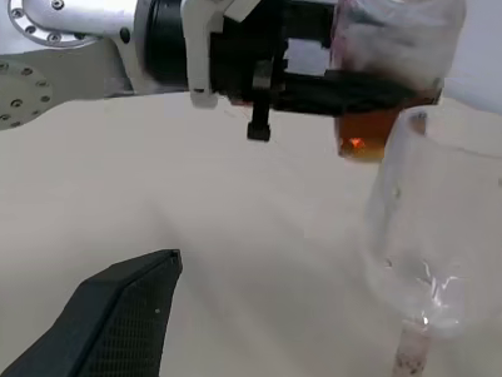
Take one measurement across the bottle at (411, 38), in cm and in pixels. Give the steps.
Physical size ≈ 6.5 cm
Edges: (333, 38), (457, 38)
Apparent size = 457 − 333 = 124 px
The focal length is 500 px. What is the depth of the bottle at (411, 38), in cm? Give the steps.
Distance from the camera = focal length × physical size / apparent size = 500 × 6.5 / 124 = 26.2 cm
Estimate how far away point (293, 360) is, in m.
0.310
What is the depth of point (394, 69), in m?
0.264
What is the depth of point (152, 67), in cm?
27.1
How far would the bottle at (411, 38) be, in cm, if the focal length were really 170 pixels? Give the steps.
Distance from the camera = focal length × physical size / apparent size = 170 × 6.5 / 124 = 8.9 cm
